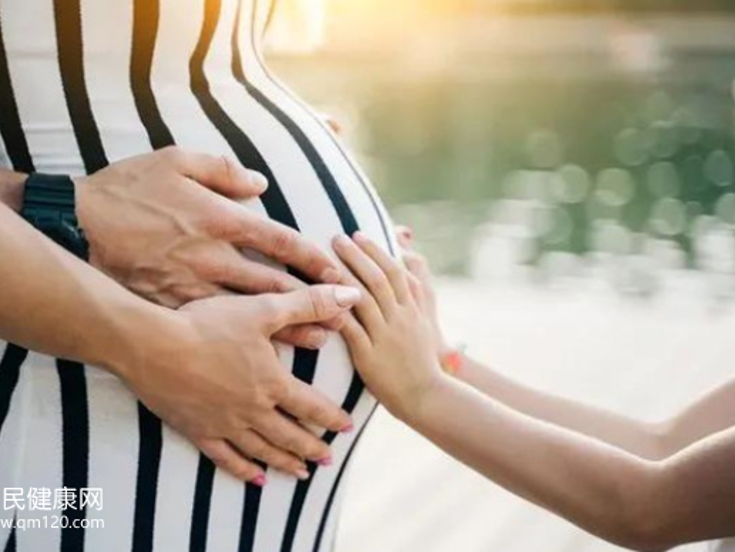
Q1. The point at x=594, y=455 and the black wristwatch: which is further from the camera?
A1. the point at x=594, y=455

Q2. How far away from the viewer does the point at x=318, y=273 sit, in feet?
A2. approximately 4.7 ft

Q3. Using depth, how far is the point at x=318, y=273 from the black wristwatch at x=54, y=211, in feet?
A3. approximately 0.6 ft

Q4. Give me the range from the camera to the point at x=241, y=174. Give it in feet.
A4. approximately 4.7 ft

